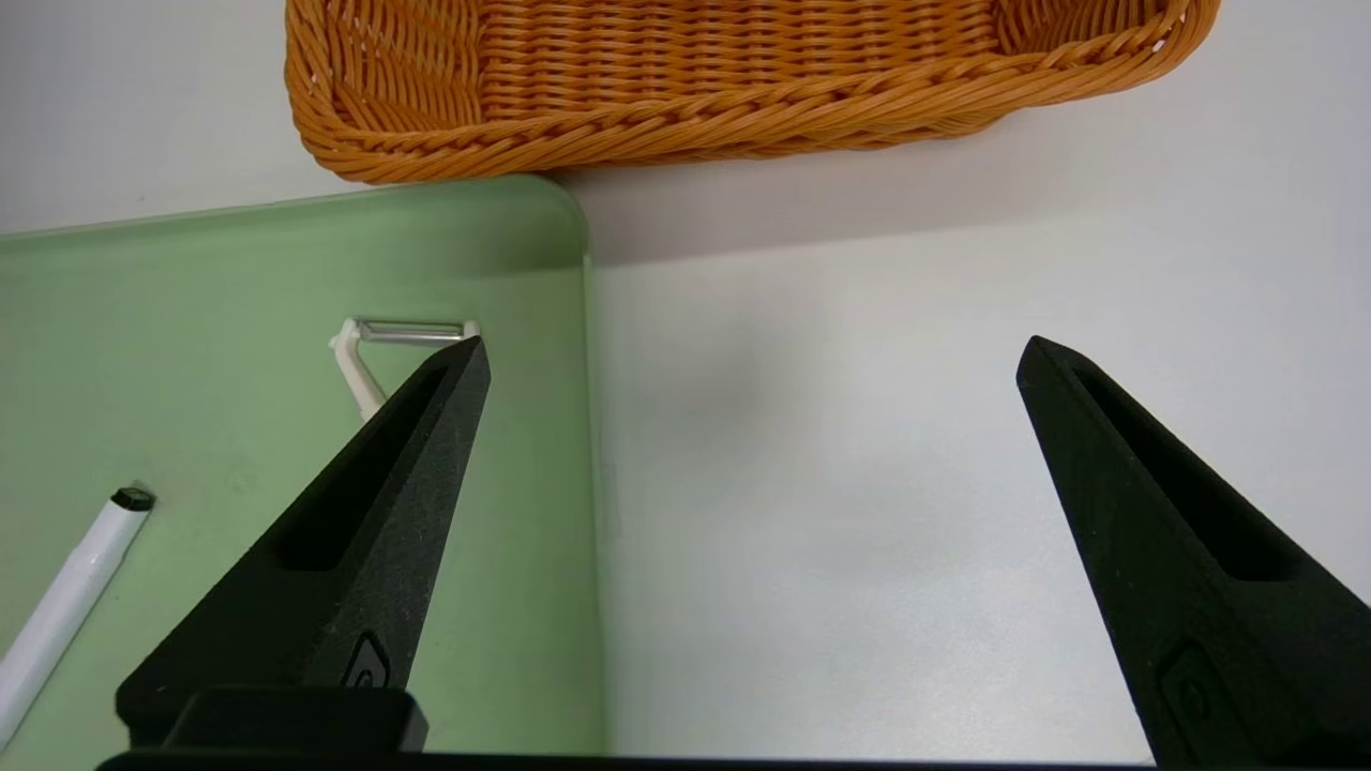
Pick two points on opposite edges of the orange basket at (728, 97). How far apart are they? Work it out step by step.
Actual size ≈ 26.6 cm
Edge pixels: (287, 92), (1114, 92)
Size in the image = 1114 − 287 = 827 px
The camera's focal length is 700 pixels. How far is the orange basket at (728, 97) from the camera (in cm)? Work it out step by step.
Distance from the camera = focal length × actual size ÷ size in the image = 700 × 26.6 ÷ 827 = 22.5 cm
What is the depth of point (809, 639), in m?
0.269
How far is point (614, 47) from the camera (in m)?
0.304
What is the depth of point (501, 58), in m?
0.310
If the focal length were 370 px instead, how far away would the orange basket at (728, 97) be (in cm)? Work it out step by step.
Distance from the camera = focal length × actual size ÷ size in the image = 370 × 26.6 ÷ 827 = 11.9 cm
